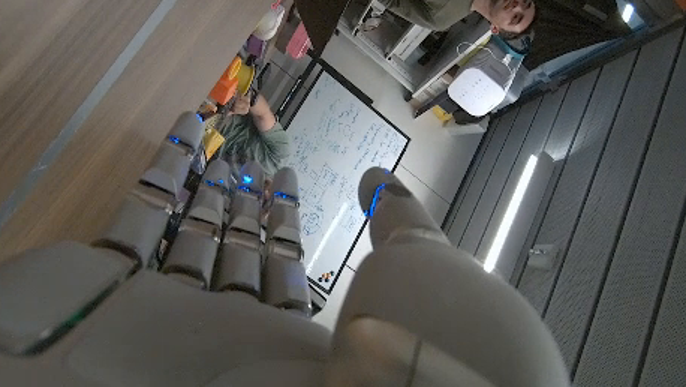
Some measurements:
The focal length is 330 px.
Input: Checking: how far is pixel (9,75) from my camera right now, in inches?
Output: 6.6 in
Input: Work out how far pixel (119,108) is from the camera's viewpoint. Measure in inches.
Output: 11.9 in
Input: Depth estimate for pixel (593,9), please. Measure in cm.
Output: 226.0 cm
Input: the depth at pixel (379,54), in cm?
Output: 310.8 cm
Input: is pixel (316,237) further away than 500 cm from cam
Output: no
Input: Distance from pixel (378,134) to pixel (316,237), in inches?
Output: 29.4 in
